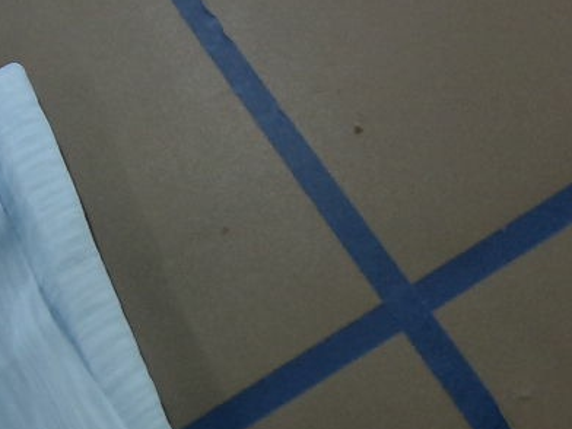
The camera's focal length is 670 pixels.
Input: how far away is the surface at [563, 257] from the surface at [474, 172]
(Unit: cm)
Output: 3.6 cm
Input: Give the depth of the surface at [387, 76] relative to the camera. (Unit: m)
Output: 0.232 m
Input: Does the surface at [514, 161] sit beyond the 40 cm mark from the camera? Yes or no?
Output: no
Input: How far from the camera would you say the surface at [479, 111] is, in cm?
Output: 22.4 cm
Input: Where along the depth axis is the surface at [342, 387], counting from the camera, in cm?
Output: 19.6 cm
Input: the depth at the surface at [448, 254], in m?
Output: 0.207 m
